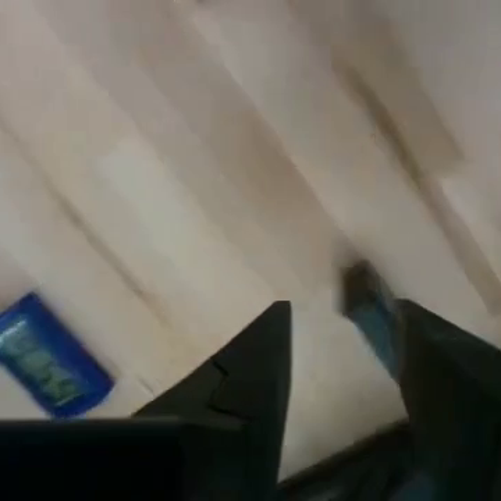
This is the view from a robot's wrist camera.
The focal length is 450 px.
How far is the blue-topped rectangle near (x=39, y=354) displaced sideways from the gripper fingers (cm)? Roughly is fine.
14 centimetres to the left.

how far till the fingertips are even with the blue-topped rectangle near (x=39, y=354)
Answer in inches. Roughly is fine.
4 inches.

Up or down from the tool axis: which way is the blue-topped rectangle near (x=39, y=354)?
Down.

